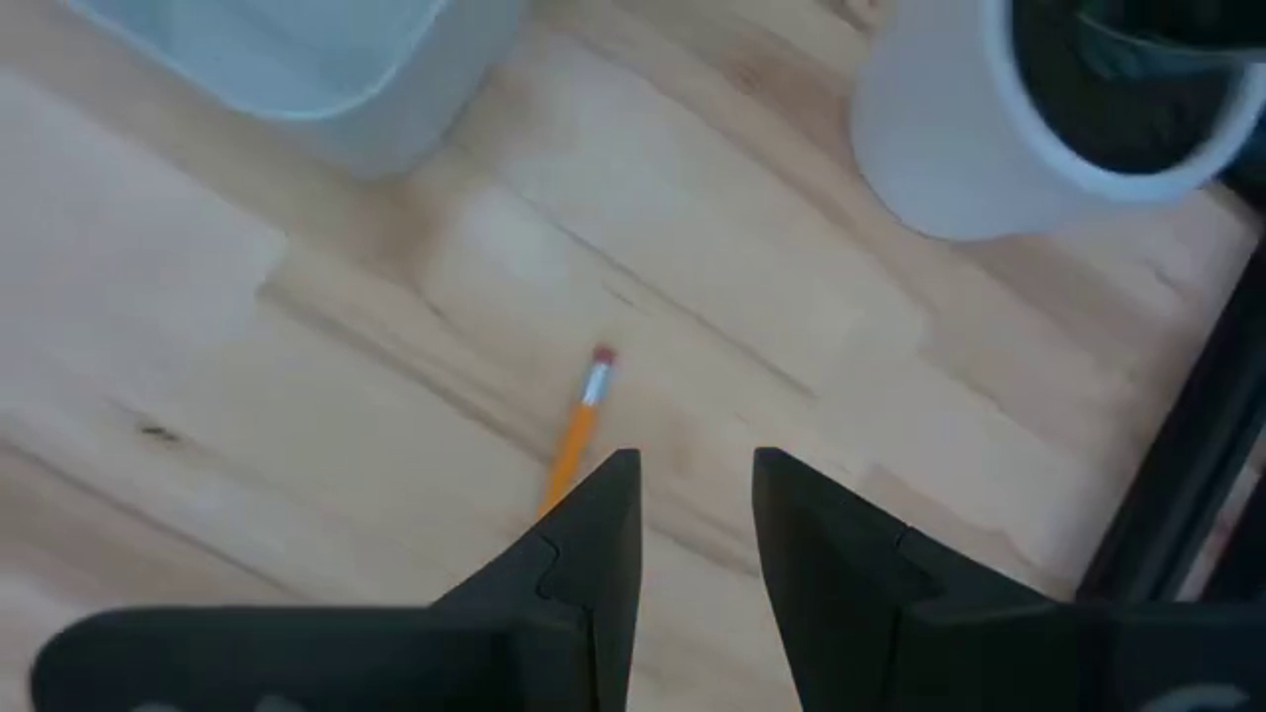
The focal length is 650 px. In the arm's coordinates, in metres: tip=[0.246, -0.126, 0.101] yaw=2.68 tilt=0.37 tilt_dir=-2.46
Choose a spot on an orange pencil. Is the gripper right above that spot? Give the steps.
Orange pencil: at (578, 436)
Where the gripper would land: (610, 405)
Gap right in the picture ~ -0.011 m
Gap up in the picture ~ -0.010 m
Picture right, in the arm's axes = (cos(yaw), sin(yaw)) = (cos(2.68), sin(2.68)) = (-0.895, 0.445)
Picture up, in the arm's axes = (-sin(yaw), cos(yaw)) = (-0.445, -0.895)
Move = gap right * picture right + gap up * picture up = -0.011 * (-0.895, 0.445) + (-0.010) * (-0.445, -0.895) = (0.014, 0.004) m
Target = tip + move = (0.246, -0.126) + (0.014, 0.004) = (0.260, -0.122) m
Length of the move = sqrt(0.014**2 + 0.004**2) = 0.015 m
Lined up (within 0.02 m)? 0.015 < 0.02, so yes
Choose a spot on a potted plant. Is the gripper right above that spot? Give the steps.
Potted plant: at (1053, 109)
Where the gripper would land: (610, 405)
Gap right in the picture ~ 0.115 m
Gap up in the picture ~ 0.086 m
Picture right, in the arm's axes = (cos(yaw), sin(yaw)) = (cos(2.68), sin(2.68)) = (-0.895, 0.445)
Picture up, in the arm's axes = (-sin(yaw), cos(yaw)) = (-0.445, -0.895)
Move = gap right * picture right + gap up * picture up = 0.115 * (-0.895, 0.445) + 0.086 * (-0.445, -0.895) = (-0.141, -0.026) m
Target = tip + move = (0.246, -0.126) + (-0.141, -0.026) = (0.105, -0.152) m
Length of the move = sqrt((-0.141)**2 + (-0.026)**2) = 0.143 m
Lined up (within 0.02 m)? 0.143 >= 0.02, so no
